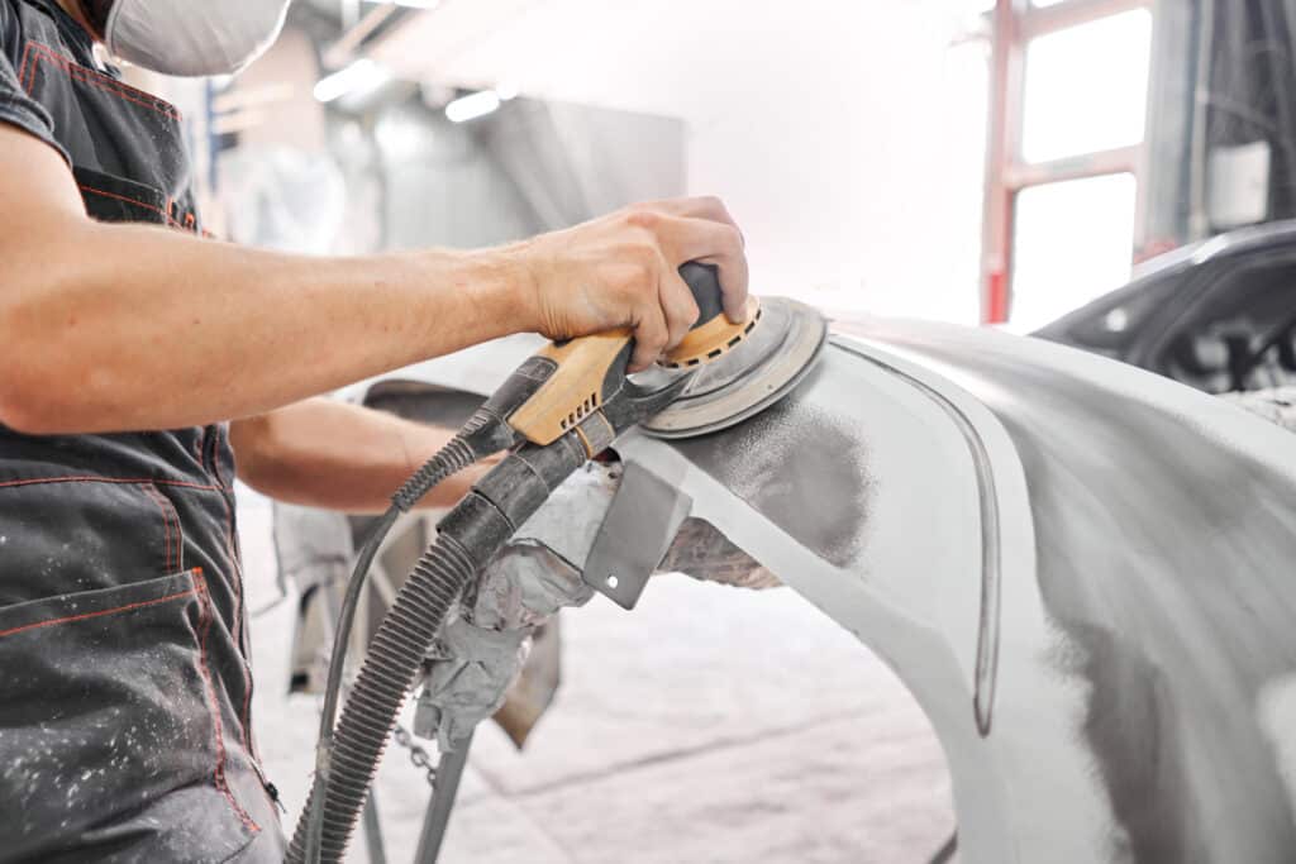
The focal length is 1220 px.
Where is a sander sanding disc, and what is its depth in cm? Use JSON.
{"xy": [747, 373], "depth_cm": 86.1}
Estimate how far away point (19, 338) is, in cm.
67.9
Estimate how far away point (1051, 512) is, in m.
0.740
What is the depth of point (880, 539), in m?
0.760
